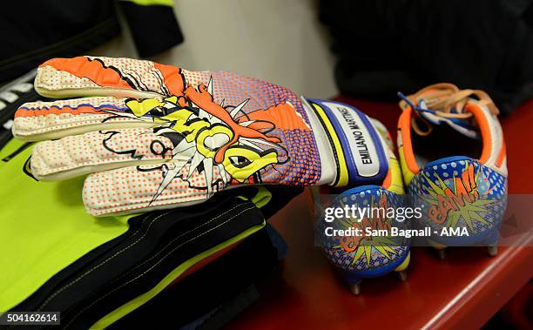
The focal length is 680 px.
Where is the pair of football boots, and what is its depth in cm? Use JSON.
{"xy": [418, 186], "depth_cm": 51.7}
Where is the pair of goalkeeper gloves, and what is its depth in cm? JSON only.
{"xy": [205, 144], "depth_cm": 47.5}
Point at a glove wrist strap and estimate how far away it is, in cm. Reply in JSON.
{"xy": [347, 144], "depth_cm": 53.1}
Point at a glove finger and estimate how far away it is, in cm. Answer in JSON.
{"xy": [102, 152], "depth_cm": 45.1}
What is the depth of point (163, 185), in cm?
45.2
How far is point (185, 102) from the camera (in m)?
0.50
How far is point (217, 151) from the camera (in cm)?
47.4
